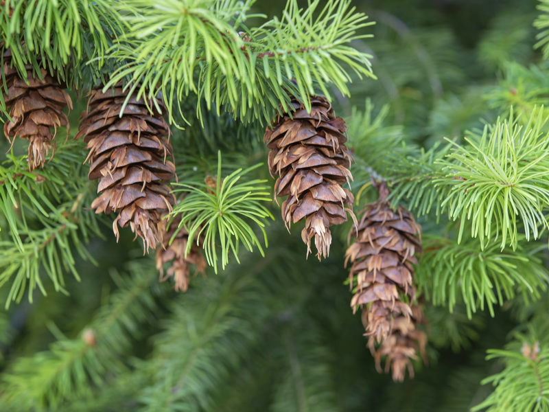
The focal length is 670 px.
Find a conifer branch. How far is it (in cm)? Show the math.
Location: (224, 214)
Endpoints: (187, 247), (265, 185)
Size in pixels = √((265 − 187)² + (247 − 185)²) = 100 px
Physical size ≈ 4.2 cm
Depth = focal length × physical size ÷ size in pixels = 670 × 4.2 ÷ 100 = 28.1 cm
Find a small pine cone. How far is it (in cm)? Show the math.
Location: (311, 170)
Endpoints: (294, 97), (322, 255)
Size in pixels = √((322 − 294)² + (255 − 97)²) = 160 px
Physical size ≈ 6.7 cm
Depth = focal length × physical size ÷ size in pixels = 670 × 6.7 ÷ 160 = 28.1 cm
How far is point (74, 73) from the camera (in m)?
0.29
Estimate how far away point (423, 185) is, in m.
0.30
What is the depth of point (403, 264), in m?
0.31
